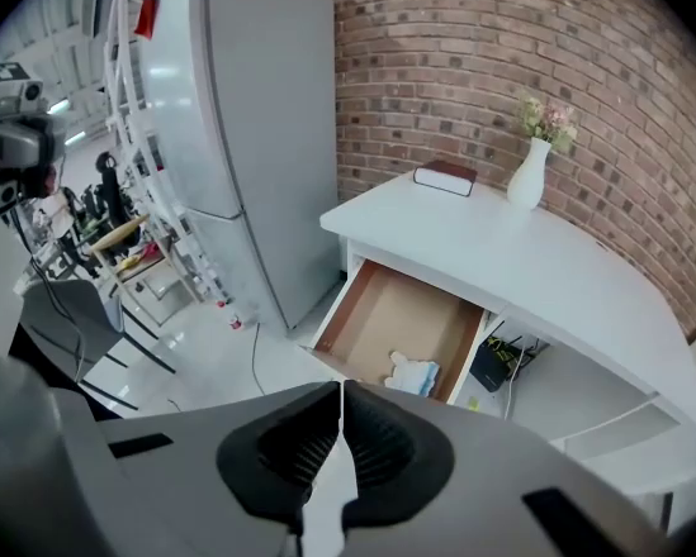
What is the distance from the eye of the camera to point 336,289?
4.422ft

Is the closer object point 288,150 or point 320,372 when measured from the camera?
point 288,150

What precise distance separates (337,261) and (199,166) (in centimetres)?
94.6

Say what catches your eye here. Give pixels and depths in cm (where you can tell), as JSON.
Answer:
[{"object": "red book", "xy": [446, 177], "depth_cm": 48.3}, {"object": "white desk", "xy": [529, 265]}]

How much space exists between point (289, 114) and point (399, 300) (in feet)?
2.339

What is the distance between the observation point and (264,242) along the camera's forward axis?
0.683 meters

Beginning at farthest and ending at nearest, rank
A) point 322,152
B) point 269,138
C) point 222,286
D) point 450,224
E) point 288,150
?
point 222,286 → point 322,152 → point 288,150 → point 269,138 → point 450,224

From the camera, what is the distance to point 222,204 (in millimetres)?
507

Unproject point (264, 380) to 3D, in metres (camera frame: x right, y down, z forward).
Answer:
(-0.434, 0.532, 0.883)

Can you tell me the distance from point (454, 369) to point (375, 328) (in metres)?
0.215

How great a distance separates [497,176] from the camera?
60.7cm

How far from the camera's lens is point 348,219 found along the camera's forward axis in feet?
1.188

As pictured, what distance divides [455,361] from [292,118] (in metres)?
0.883

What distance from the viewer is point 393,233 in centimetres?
33.3

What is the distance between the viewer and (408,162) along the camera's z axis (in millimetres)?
766

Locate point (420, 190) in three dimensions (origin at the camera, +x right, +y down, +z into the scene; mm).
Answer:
(203, -247, 502)

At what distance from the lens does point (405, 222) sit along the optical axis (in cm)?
36.5

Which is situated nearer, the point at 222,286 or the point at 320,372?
the point at 320,372
